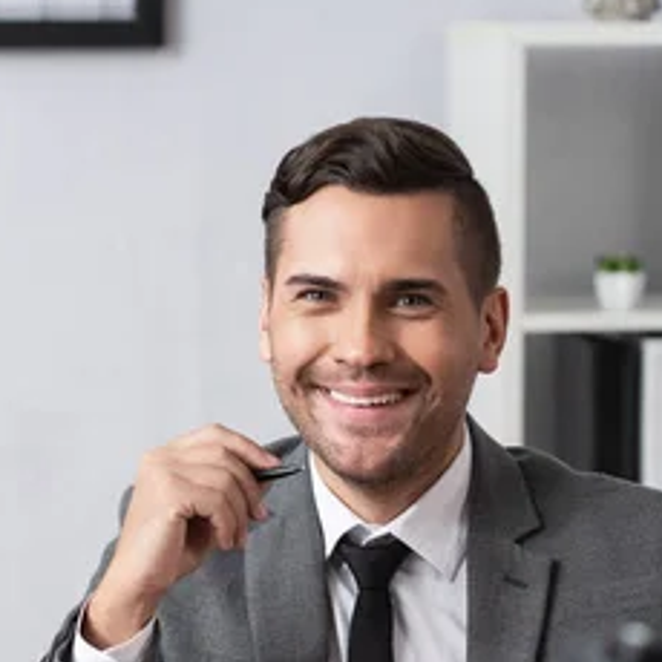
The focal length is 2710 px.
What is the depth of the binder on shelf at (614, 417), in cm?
354.7
